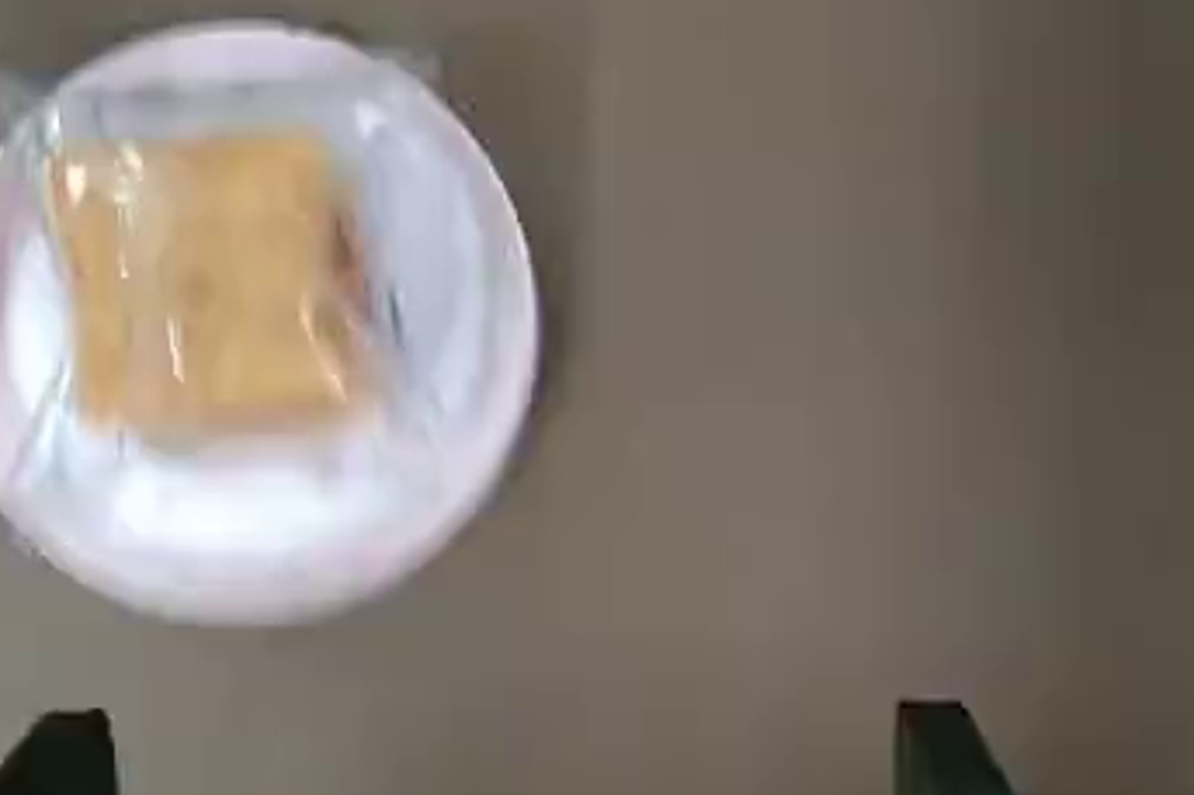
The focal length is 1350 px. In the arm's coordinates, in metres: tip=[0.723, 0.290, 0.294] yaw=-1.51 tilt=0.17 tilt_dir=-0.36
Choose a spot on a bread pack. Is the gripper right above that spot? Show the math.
Bread pack: at (199, 282)
Where the gripper would land: (508, 448)
Error right in the image ≈ -0.080 m
Error up in the image ≈ 0.052 m
Image right, in the arm's axes = (cos(yaw), sin(yaw)) = (cos(-1.51), sin(-1.51)) = (0.061, -0.998)
Image up, in the arm's axes = (-sin(yaw), cos(yaw)) = (0.998, 0.061)
Move = error right * image right + error up * image up = -0.080 * (0.061, -0.998) + 0.052 * (0.998, 0.061) = (0.047, 0.083) m
Goal = tip + move = (0.723, 0.290) + (0.047, 0.083) = (0.770, 0.373) m
Length of the move = sqrt(0.047^2 + 0.083^2) = 0.095 m
Lined up (within 0.02 m)? 0.095 >= 0.02, so no
